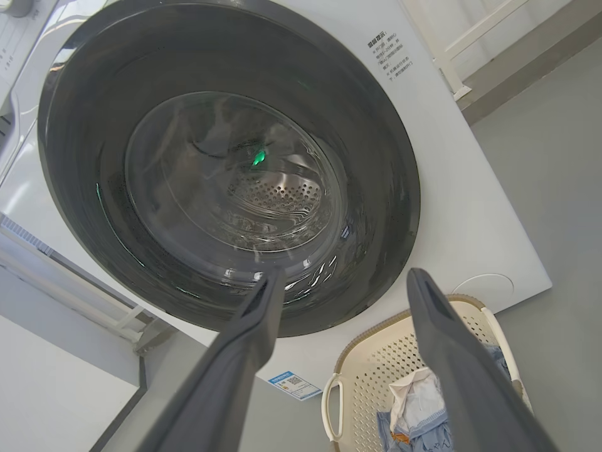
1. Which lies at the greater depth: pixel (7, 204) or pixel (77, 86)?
Pixel (7, 204).
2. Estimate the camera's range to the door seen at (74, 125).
13.9 inches.
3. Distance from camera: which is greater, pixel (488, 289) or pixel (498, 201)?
Pixel (488, 289).
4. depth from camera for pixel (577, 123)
26.1 inches.
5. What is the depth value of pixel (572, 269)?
18.2 inches.
